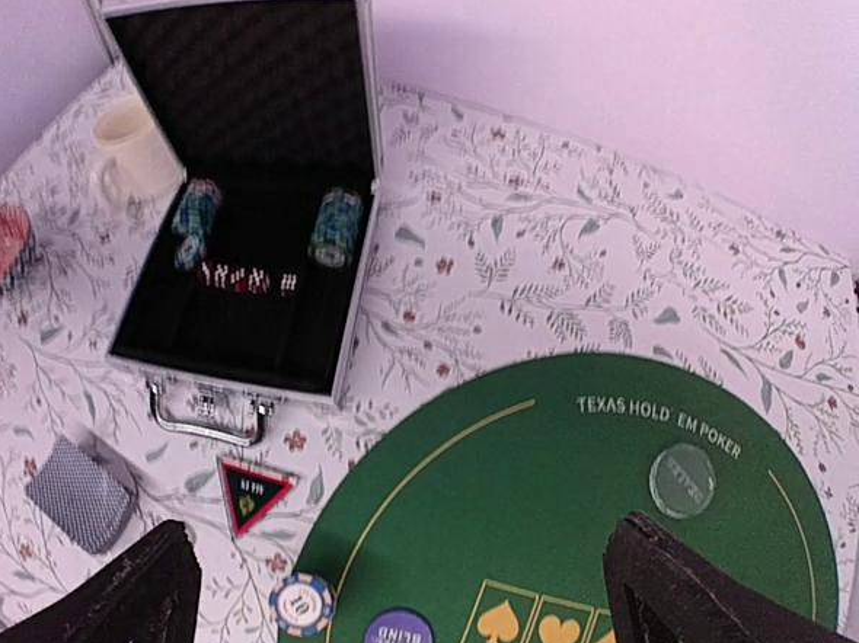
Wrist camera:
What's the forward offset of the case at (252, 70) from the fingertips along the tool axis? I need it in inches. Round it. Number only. 13
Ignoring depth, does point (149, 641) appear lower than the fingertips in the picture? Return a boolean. true
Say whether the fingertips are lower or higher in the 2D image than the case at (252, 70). lower
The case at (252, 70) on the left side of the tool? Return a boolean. true
